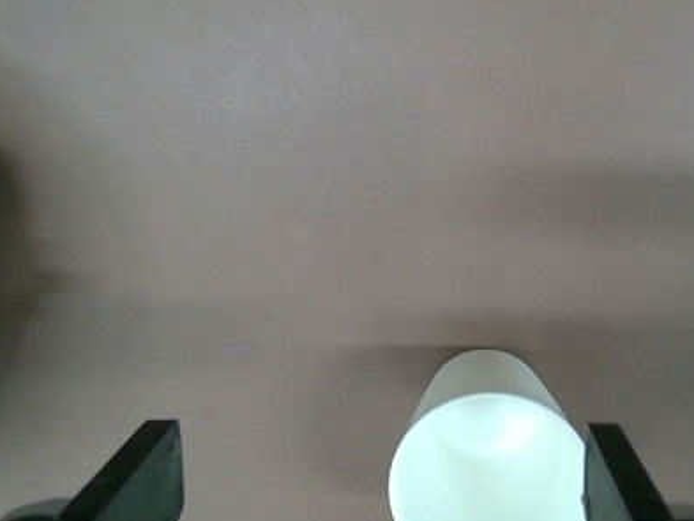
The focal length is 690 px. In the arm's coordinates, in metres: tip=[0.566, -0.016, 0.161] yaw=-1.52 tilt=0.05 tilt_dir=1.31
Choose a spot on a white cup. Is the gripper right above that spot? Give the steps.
White cup: at (488, 460)
Where the gripper would land: (421, 304)
Offset right in the image: about 0.031 m
Offset up in the image: about -0.076 m
Image right, in the arm's axes = (cos(yaw), sin(yaw)) = (cos(-1.52), sin(-1.52)) = (0.051, -0.999)
Image up, in the arm's axes = (-sin(yaw), cos(yaw)) = (0.999, 0.051)
Move = offset right * image right + offset up * image up = 0.031 * (0.051, -0.999) + (-0.076) * (0.999, 0.051) = (-0.074, -0.035) m
New position = tip + move = (0.566, -0.016) + (-0.074, -0.035) = (0.492, -0.051) m
Distance to move = sqrt((-0.074)^2 + (-0.035)^2) = 0.082 m
Lined up (within 0.02 m)? 0.082 >= 0.02, so no
